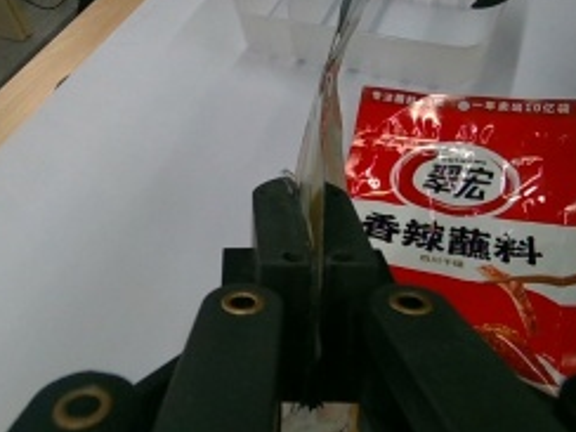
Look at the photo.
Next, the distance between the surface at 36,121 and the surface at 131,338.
About 24.8 centimeters.

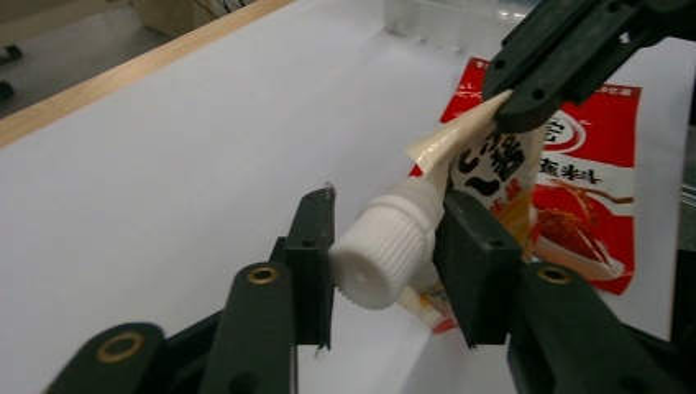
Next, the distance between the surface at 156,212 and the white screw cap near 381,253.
About 24.1 centimeters.

